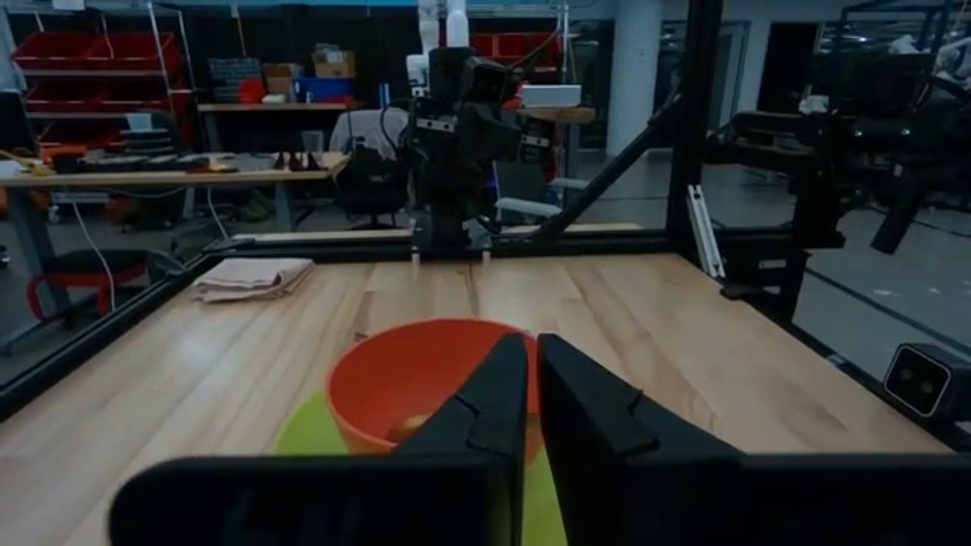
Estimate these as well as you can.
**In the wrist-mounted camera's frame, is an up or a down shift needed to point at the round bowl at 405,369?**
Down

**Which way should the end effector shift to line up with the round bowl at 405,369, left or right?**
Left

**would 40 cm of forward travel leave the gripper short of the round bowl at 405,369
Answer yes or no.**
No

